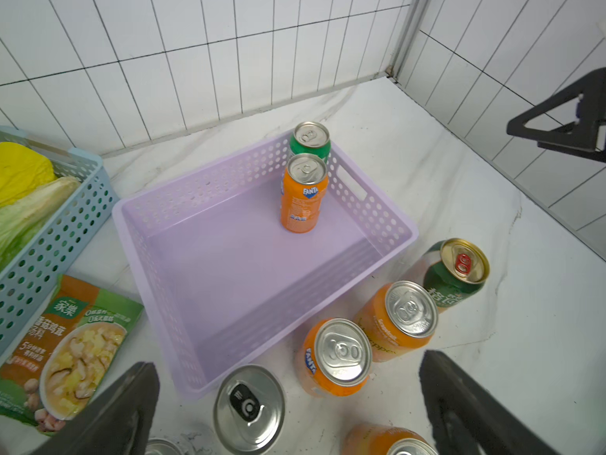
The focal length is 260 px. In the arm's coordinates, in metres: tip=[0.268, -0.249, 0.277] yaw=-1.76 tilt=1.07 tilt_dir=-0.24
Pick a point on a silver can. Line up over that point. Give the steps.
Silver can: pixel (249, 404)
Spot straight below the gripper: (261, 392)
Gap right in the image ≈ -0.009 m
Gap up in the image ≈ -0.007 m
Image right, in the arm's axes = (cos(yaw), sin(yaw)) = (cos(-1.76), sin(-1.76)) = (-0.188, -0.982)
Image up, in the arm's axes = (-sin(yaw), cos(yaw)) = (0.982, -0.188)
Move = gap right × image right + gap up × image up = -0.009 × (-0.188, -0.982) + (-0.007) × (0.982, -0.188) = (-0.005, 0.010) m
Target = tip + move = (0.268, -0.249) + (-0.005, 0.010) = (0.263, -0.239) m
Length of the move = √((-0.005)² + 0.010²) = 0.011 m
Lined up already (within 0.02 m)? 0.011 < 0.02, so yes
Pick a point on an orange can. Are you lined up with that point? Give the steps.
Orange can: pixel (303, 195)
Spot straight below the gripper: (261, 392)
Gap right in the image ≈ 0.054 m
Gap up in the image ≈ 0.213 m
Image right, in the arm's axes = (cos(yaw), sin(yaw)) = (cos(-1.76), sin(-1.76)) = (-0.188, -0.982)
Image up, in the arm's axes = (-sin(yaw), cos(yaw)) = (0.982, -0.188)
Move = gap right × image right + gap up × image up = 0.054 × (-0.188, -0.982) + 0.213 × (0.982, -0.188) = (0.199, -0.093) m
Target = tip + move = (0.268, -0.249) + (0.199, -0.093) = (0.467, -0.342) m
Length of the move = √(0.199² + (-0.093)²) = 0.220 m
Lined up (within 0.02 m)? 0.220 ≥ 0.02, so no
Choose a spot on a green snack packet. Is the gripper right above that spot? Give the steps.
Green snack packet: pixel (67, 346)
Spot straight below the gripper: (261, 392)
Gap right in the image ≈ -0.233 m
Gap up in the image ≈ 0.052 m
Image right, in the arm's axes = (cos(yaw), sin(yaw)) = (cos(-1.76), sin(-1.76)) = (-0.188, -0.982)
Image up, in the arm's axes = (-sin(yaw), cos(yaw)) = (0.982, -0.188)
Move = gap right × image right + gap up × image up = -0.233 × (-0.188, -0.982) + 0.052 × (0.982, -0.188) = (0.095, 0.219) m
Target = tip + move = (0.268, -0.249) + (0.095, 0.219) = (0.363, -0.030) m
Length of the move = √(0.095² + 0.219²) = 0.239 m
Lined up (within 0.02 m)? 0.239 ≥ 0.02, so no
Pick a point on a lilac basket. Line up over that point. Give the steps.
Lilac basket: pixel (373, 212)
Spot straight below the gripper: (261, 392)
Gap right in the image ≈ 0.167 m
Gap up in the image ≈ 0.221 m
Image right, in the arm's axes = (cos(yaw), sin(yaw)) = (cos(-1.76), sin(-1.76)) = (-0.188, -0.982)
Image up, in the arm's axes = (-sin(yaw), cos(yaw)) = (0.982, -0.188)
Move = gap right × image right + gap up × image up = 0.167 × (-0.188, -0.982) + 0.221 × (0.982, -0.188) = (0.186, -0.206) m
Target = tip + move = (0.268, -0.249) + (0.186, -0.206) = (0.454, -0.455) m
Length of the move = √(0.186² + (-0.206)²) = 0.278 m
Lined up already (within 0.02 m)? 0.278 ≥ 0.02, so no
